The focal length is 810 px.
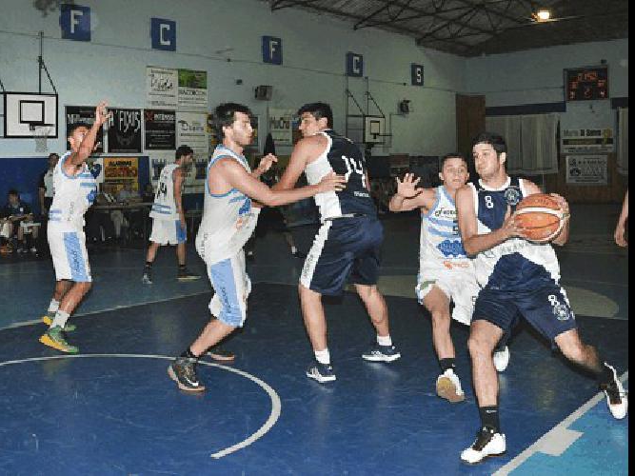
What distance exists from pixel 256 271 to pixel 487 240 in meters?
7.56

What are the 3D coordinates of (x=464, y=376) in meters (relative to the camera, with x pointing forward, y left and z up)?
(5.77, -1.04, -0.98)

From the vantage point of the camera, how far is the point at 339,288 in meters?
5.55

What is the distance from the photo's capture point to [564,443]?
435 centimetres

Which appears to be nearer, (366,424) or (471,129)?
(366,424)

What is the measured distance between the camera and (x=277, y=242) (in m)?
15.9

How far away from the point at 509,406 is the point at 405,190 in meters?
1.55

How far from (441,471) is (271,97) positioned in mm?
17125

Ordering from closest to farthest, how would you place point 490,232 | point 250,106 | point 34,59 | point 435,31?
point 490,232 < point 34,59 < point 250,106 < point 435,31

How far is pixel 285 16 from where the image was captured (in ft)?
68.3

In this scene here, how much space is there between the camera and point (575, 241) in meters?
15.6

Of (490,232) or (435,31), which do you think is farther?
(435,31)

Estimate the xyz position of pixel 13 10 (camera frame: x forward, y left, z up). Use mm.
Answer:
(14661, 5542, 4144)

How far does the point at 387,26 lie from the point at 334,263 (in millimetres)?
20127

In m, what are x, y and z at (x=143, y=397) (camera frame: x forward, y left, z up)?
(5.27, 1.14, -1.04)

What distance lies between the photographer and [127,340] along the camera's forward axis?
6.98 meters

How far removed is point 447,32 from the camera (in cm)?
2622

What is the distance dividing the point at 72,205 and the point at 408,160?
772 inches

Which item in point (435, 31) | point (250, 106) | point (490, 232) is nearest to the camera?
point (490, 232)

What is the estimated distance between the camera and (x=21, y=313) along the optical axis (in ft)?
27.0

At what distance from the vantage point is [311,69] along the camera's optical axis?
2185cm

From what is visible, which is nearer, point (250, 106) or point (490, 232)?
point (490, 232)

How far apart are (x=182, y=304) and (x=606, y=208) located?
18.8m
